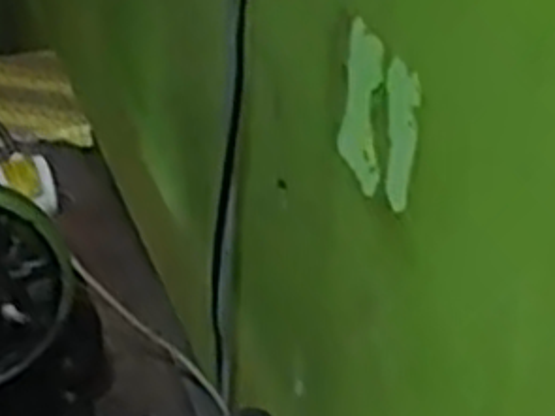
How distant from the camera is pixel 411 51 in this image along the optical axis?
59.2cm

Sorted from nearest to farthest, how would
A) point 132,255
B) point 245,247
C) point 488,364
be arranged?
point 488,364, point 245,247, point 132,255

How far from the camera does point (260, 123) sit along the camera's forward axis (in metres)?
0.806

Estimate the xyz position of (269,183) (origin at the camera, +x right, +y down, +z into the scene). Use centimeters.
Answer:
(-0.5, -1.6, 83.6)

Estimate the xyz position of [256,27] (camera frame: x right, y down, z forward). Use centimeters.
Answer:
(-1.2, -10.5, 75.9)

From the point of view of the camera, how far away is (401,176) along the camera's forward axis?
632mm

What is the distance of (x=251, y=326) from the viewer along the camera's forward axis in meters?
0.906

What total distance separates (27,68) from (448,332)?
770 mm

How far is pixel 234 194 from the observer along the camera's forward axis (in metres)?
0.861

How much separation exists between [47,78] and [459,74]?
0.787 metres

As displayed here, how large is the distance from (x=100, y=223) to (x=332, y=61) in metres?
0.479

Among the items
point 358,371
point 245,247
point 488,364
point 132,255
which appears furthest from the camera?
point 132,255

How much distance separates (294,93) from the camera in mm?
749

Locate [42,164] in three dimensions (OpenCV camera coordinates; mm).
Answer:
(-143, -26, 795)

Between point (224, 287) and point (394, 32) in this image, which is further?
point (224, 287)

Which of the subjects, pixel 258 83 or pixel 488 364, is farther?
pixel 258 83

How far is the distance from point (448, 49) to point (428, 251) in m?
0.118

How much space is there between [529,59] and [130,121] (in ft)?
2.702

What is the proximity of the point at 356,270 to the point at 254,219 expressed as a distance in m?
0.137

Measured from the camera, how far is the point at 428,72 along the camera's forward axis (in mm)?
582

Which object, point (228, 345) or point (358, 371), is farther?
point (228, 345)

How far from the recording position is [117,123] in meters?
1.282

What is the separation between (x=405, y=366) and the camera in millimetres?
695
